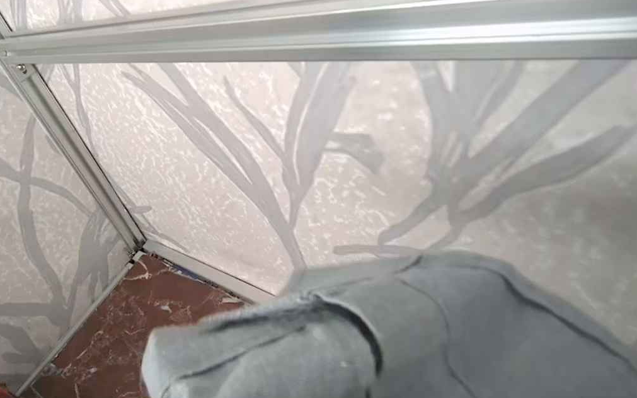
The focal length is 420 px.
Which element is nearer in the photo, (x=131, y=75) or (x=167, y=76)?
(x=167, y=76)

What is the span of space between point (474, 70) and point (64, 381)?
63.9 cm

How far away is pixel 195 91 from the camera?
16.53 inches

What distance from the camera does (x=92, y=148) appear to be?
0.641 m

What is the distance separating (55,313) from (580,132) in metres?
0.755

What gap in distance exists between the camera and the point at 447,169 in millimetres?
348

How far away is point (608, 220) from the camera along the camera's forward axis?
0.322 meters

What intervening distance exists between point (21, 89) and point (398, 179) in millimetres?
547

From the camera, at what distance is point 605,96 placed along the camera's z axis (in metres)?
0.272

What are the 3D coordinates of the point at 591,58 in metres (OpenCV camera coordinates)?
(0.116, -0.060, 0.240)

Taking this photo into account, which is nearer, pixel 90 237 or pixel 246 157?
pixel 246 157

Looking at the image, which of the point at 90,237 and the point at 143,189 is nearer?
the point at 143,189

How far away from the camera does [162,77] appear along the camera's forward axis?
0.430m

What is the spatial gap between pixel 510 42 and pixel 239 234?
1.348 ft

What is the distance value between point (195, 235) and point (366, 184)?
1.178ft

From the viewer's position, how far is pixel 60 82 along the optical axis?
53.9 centimetres

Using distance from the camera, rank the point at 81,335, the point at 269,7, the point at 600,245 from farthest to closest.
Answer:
the point at 81,335
the point at 600,245
the point at 269,7

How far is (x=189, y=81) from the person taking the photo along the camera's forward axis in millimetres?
414

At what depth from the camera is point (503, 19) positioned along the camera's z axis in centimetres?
23.5

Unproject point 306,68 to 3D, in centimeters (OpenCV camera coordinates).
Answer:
(-1.3, -9.4, 34.2)

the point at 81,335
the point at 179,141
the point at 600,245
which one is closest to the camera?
the point at 600,245

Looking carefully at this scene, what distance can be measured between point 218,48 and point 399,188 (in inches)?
7.13

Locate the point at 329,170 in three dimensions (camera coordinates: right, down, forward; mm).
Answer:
(4, -24, 408)
